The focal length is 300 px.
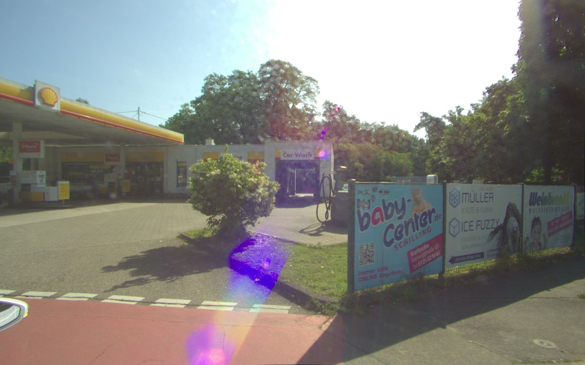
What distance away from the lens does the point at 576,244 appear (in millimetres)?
7219

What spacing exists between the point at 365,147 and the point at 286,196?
4827cm

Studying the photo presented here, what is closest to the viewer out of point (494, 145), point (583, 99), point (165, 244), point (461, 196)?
point (461, 196)

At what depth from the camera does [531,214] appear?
620 cm

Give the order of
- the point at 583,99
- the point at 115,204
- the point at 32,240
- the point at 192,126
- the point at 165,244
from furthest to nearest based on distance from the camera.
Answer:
the point at 192,126, the point at 115,204, the point at 583,99, the point at 32,240, the point at 165,244

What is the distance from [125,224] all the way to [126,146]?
17.2m

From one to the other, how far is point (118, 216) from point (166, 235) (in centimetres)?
590

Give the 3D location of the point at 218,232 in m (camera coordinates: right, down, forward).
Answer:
(-2.12, 1.23, 8.49)

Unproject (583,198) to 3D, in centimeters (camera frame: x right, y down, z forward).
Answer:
(710, 24, 730)

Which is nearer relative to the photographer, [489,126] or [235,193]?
[235,193]

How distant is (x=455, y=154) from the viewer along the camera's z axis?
26536 millimetres

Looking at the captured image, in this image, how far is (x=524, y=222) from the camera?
20.0ft

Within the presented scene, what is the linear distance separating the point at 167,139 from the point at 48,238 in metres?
16.0

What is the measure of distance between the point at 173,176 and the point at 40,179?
33.1 ft

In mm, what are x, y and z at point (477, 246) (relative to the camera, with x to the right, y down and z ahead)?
(3275, 992, 5314)

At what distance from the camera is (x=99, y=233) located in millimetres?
10209

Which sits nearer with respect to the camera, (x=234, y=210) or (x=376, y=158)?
(x=234, y=210)

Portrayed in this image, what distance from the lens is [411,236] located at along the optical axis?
4.50 metres

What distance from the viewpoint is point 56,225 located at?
1143 centimetres

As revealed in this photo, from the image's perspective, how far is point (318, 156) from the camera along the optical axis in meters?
22.8

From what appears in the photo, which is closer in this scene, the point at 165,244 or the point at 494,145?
the point at 165,244

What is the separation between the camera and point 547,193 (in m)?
6.55

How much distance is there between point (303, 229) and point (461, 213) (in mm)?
5892
